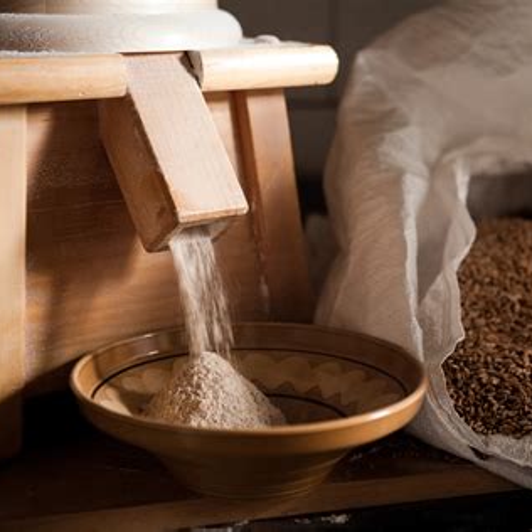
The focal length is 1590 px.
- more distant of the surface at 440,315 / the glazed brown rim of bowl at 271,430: surface at 440,315
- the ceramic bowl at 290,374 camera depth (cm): 117.0
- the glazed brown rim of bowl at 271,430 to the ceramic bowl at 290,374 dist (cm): 18.7
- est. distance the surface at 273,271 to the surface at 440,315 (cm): 14.3
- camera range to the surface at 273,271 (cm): 124.1
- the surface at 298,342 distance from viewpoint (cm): 118.3
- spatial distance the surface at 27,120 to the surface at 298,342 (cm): 25.8
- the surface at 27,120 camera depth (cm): 109.4
